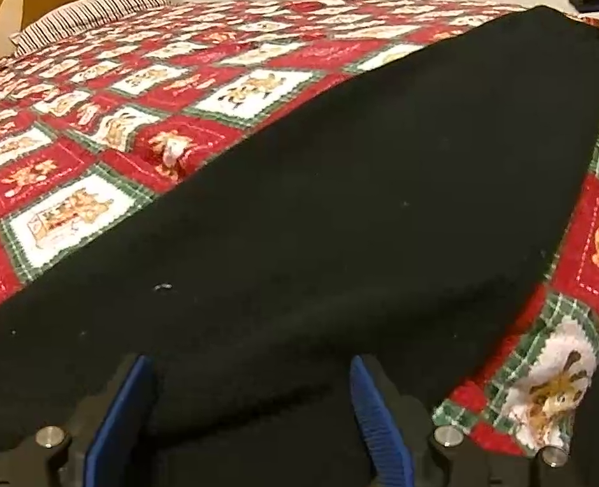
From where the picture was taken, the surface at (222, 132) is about twenty-five centimetres away.
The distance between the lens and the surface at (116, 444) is seven centimetres.
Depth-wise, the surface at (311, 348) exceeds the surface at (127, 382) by three centimetres.
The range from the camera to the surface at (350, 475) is nine centimetres.
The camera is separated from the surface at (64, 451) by six centimetres.
